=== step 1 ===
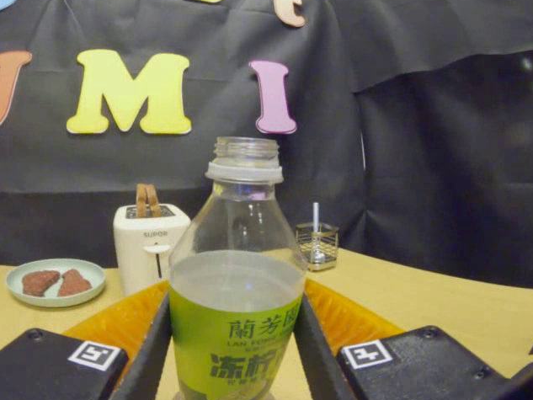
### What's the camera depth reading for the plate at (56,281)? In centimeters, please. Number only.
38.8

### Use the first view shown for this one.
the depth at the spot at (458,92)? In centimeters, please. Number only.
67.4

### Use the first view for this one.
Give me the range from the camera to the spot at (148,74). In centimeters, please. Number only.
61.6

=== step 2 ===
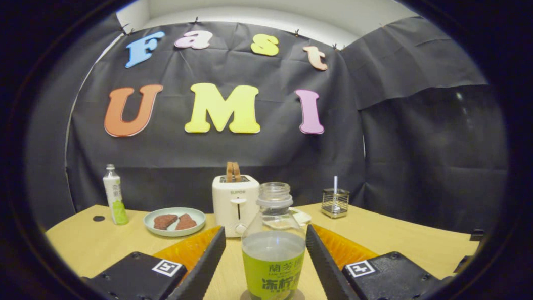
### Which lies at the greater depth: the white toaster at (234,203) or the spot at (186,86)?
spot at (186,86)

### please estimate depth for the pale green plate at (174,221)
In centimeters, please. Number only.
41.4

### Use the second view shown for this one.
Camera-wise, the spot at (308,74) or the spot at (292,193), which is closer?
spot at (292,193)

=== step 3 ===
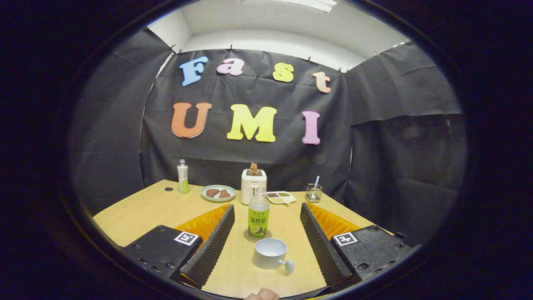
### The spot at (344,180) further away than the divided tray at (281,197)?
yes

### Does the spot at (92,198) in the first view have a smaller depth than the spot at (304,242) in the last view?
no

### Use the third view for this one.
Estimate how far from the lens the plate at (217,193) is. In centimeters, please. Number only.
69.6

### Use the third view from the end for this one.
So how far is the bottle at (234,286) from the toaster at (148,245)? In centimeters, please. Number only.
30.4

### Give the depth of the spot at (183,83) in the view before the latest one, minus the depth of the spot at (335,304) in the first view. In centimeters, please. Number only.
52.9

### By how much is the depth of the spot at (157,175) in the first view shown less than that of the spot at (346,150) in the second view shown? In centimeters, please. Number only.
24.4

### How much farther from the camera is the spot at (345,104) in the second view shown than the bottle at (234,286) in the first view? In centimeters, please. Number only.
85.0

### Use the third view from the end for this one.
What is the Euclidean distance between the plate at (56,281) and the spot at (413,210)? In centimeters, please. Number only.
109.6

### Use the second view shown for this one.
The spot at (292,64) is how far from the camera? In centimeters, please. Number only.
87.1

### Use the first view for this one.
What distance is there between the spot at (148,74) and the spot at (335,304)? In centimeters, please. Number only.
75.8

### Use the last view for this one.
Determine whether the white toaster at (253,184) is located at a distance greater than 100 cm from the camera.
no

